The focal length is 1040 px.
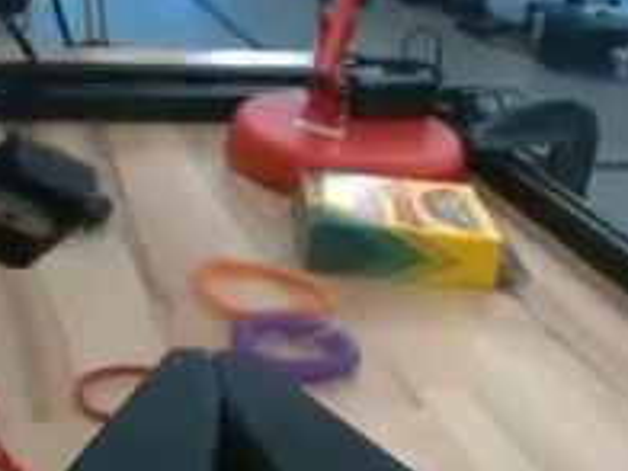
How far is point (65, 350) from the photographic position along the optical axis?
0.43 metres

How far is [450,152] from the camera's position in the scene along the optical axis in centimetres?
65.3

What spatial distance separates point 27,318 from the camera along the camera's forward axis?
1.450 ft

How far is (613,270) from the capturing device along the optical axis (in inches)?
22.70

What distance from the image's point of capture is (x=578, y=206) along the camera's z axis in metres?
0.63

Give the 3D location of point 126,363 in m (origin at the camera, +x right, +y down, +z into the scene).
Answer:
(-0.078, 0.053, 0.424)

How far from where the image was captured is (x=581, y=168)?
72.8cm

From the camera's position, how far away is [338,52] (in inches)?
25.85

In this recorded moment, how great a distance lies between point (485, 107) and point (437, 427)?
0.35m

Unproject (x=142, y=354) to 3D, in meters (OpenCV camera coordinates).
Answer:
(-0.073, 0.050, 0.434)

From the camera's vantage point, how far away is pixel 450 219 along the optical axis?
21.59 inches

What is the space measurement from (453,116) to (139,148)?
220mm

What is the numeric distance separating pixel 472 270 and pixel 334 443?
1.516 feet

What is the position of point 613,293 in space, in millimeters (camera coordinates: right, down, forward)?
(149, 29, 565)

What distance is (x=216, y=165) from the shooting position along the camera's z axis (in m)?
0.65
